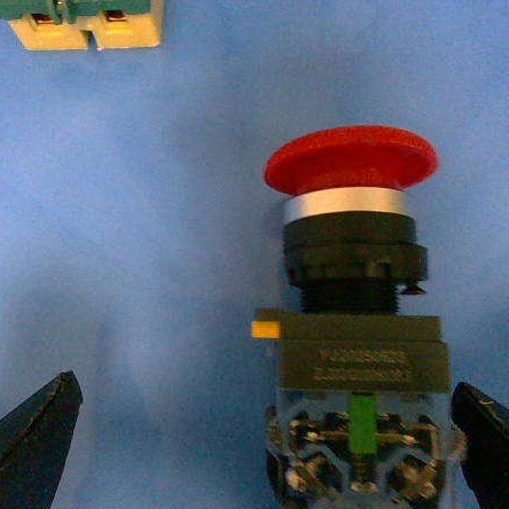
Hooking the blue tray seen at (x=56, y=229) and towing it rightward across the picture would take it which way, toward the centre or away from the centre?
toward the centre
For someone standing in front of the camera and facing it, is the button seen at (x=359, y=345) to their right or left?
left
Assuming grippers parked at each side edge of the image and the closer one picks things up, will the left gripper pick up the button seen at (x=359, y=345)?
no
